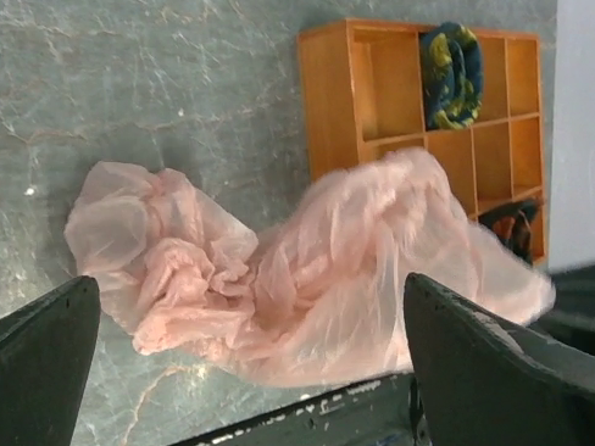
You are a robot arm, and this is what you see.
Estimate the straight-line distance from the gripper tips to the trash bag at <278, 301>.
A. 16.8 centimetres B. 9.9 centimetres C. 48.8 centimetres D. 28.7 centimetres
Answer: B
